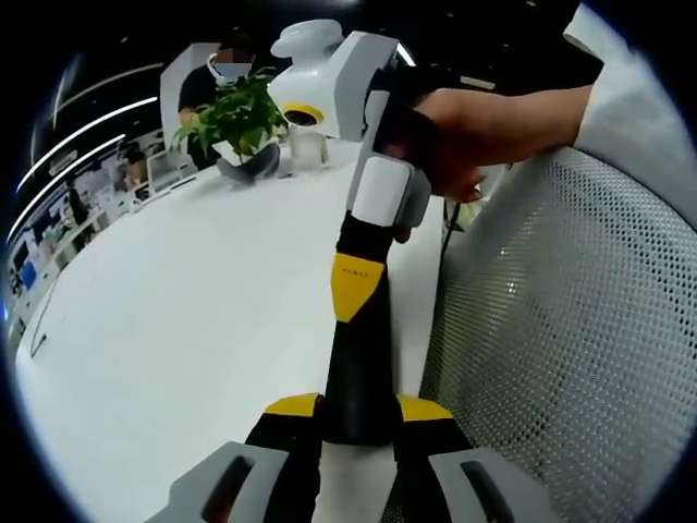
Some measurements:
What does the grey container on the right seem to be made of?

Metal mesh

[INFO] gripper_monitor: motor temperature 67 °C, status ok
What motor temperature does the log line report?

67 °C

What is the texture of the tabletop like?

Smooth and plain

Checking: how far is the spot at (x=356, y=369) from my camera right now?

The camera sees the spot at (x=356, y=369) at a depth of 12.4 centimetres.

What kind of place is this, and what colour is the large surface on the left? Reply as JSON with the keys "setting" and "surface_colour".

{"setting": "indoor office or workspace", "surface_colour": "white"}

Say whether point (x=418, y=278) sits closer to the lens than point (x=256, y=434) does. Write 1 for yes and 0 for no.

0

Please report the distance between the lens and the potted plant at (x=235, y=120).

The depth of the potted plant at (x=235, y=120) is 41.8 centimetres.

